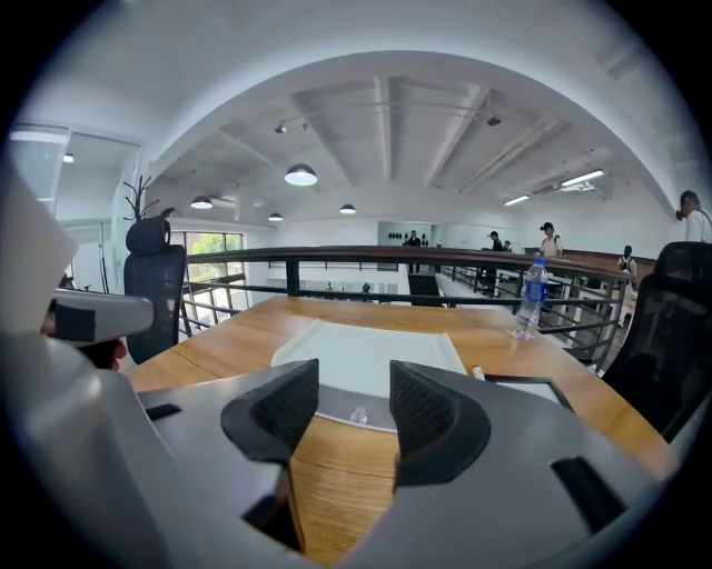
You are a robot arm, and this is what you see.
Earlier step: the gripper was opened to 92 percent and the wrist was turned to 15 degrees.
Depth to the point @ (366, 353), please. Roughly 9.3 inches.
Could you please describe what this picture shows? A fisheye view shows a gripper with dark pads over a wooden desk holding a pale sheet and a plastic bottle, beside a railing in a bright, white-walled space with people in the background.
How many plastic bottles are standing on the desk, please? One bottle
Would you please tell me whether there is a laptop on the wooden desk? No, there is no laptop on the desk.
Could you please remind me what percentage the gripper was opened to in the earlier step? The gripper was opened to 92 percent.
